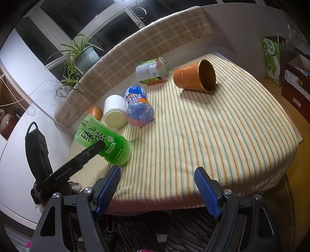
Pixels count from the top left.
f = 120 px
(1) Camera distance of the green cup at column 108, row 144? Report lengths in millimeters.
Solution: 214 mm.
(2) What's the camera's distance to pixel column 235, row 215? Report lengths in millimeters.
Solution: 46 mm.
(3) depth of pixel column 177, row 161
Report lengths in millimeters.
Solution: 190 mm.
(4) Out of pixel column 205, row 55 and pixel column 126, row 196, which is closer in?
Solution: Pixel column 126, row 196.
